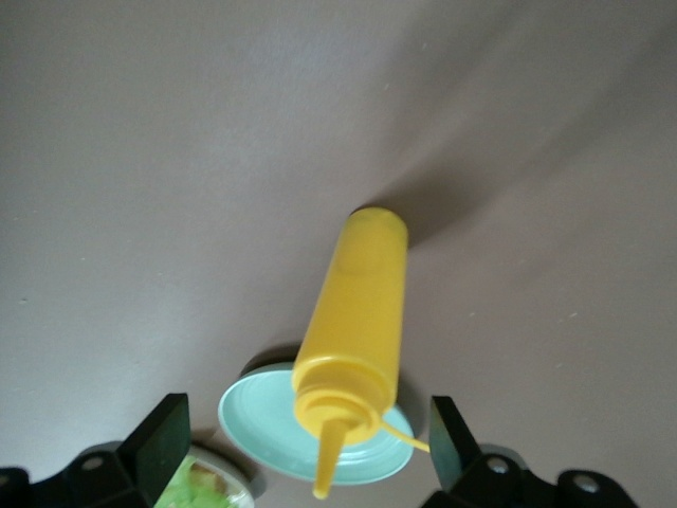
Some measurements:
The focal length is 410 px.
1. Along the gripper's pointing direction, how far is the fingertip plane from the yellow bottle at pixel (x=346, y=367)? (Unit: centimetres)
0.7 centimetres
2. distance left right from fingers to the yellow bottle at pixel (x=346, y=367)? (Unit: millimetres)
13 millimetres right
